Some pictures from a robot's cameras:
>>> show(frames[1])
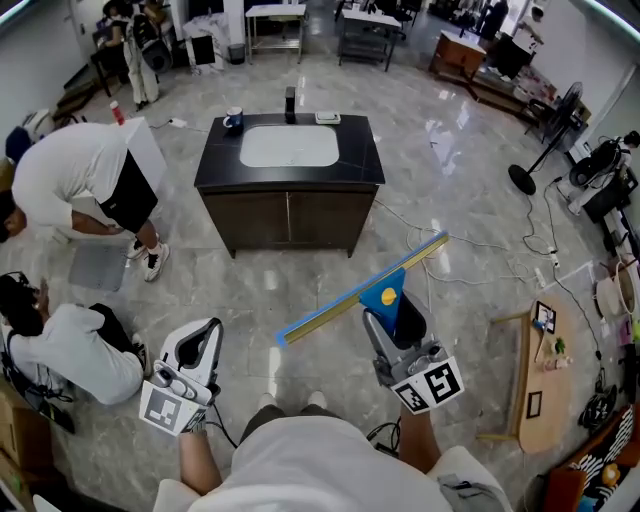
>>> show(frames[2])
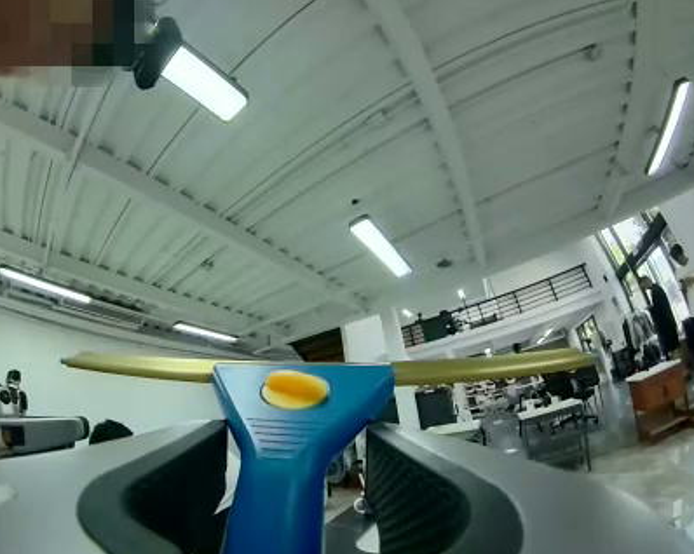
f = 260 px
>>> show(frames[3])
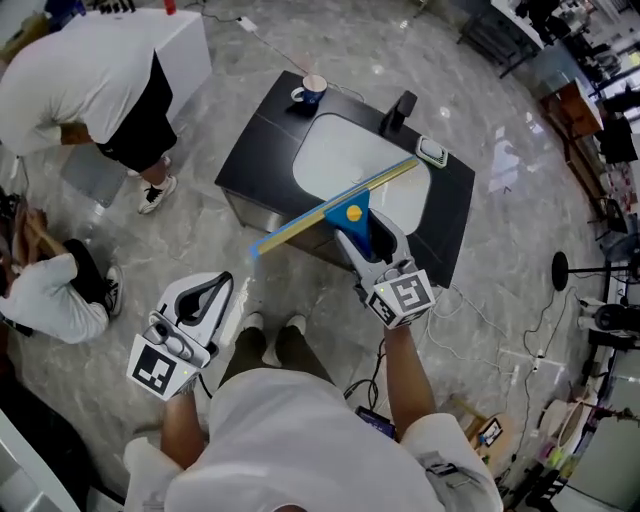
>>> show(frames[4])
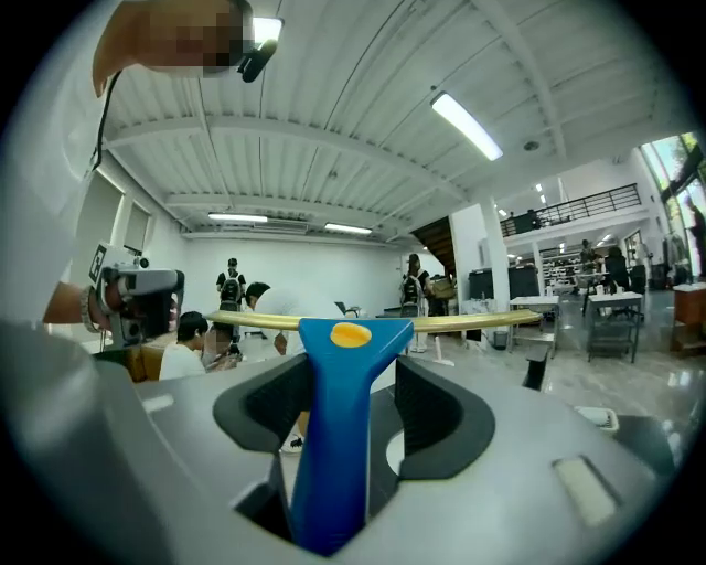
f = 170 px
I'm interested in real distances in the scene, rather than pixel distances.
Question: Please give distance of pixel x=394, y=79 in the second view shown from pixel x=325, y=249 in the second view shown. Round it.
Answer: ~6 feet

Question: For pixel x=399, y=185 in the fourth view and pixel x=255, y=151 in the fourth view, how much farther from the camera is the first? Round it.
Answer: ~4 feet

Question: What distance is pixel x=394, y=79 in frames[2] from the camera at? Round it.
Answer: ~5 feet

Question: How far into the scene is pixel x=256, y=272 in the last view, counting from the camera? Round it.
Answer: ~14 feet

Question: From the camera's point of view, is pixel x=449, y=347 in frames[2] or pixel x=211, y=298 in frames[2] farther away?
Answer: Pixel x=449, y=347 in frames[2]

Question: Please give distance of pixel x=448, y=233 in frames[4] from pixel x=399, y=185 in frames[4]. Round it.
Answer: ~7 feet

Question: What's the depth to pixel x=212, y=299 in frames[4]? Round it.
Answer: ~12 feet

